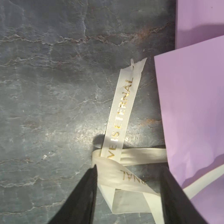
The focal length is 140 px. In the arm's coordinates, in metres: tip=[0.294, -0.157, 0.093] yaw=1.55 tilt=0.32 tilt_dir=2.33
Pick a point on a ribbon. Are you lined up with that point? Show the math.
Ribbon: at (122, 107)
Spot straight below the gripper: (108, 123)
Gap right in the picture ~ 0.018 m
Gap up in the picture ~ 0.018 m
Picture right, in the arm's axes = (cos(yaw), sin(yaw)) = (cos(1.55), sin(1.55)) = (0.021, 1.000)
Picture up, in the arm's axes = (-sin(yaw), cos(yaw)) = (-1.000, 0.021)
Move = gap right * picture right + gap up * picture up = 0.018 * (0.021, 1.000) + 0.018 * (-1.000, 0.021) = (-0.018, 0.018) m
Goal = tip + move = (0.294, -0.157) + (-0.018, 0.018) = (0.276, -0.139) m
Length of the move = sqrt((-0.018)**2 + 0.018**2) = 0.025 m
Lined up (within 0.02 m)? 0.025 >= 0.02, so no
